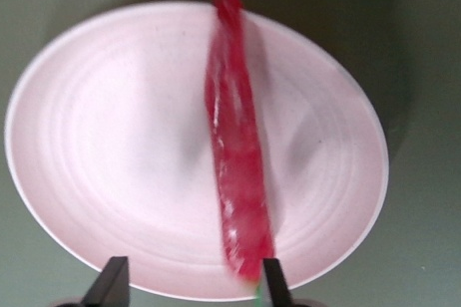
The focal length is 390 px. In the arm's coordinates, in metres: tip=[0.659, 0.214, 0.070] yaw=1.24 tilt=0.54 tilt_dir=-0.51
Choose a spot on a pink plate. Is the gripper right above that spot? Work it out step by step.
Pink plate: at (116, 166)
Spot straight below the gripper: (212, 169)
Error right in the image ≈ -0.056 m
Error up in the image ≈ -0.002 m
Image right, in the arm's axes = (cos(yaw), sin(yaw)) = (cos(1.24), sin(1.24)) = (0.325, 0.946)
Image up, in the arm's axes = (-sin(yaw), cos(yaw)) = (-0.946, 0.325)
Move = error right × image right + error up × image up = -0.056 × (0.325, 0.946) + (-0.002) × (-0.946, 0.325) = (-0.016, -0.054) m
New position = tip + move = (0.659, 0.214) + (-0.016, -0.054) = (0.643, 0.160) m
Distance to move = √((-0.016)² + (-0.054)²) = 0.056 m
Lined up (within 0.02 m)? 0.056 ≥ 0.02, so no
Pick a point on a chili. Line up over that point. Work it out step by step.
Chili: at (238, 155)
Spot straight below the gripper: (212, 169)
Error right in the image ≈ 0.016 m
Error up in the image ≈ 0.024 m
Image right, in the arm's axes = (cos(yaw), sin(yaw)) = (cos(1.24), sin(1.24)) = (0.325, 0.946)
Image up, in the arm's axes = (-sin(yaw), cos(yaw)) = (-0.946, 0.325)
Move = error right × image right + error up × image up = 0.016 × (0.325, 0.946) + 0.024 × (-0.946, 0.325) = (-0.018, 0.023) m
New position = tip + move = (0.659, 0.214) + (-0.018, 0.023) = (0.641, 0.237) m
Distance to move = √((-0.018)² + 0.023²) = 0.029 m
Lined up before the move (within 0.02 m)? 0.029 ≥ 0.02, so no
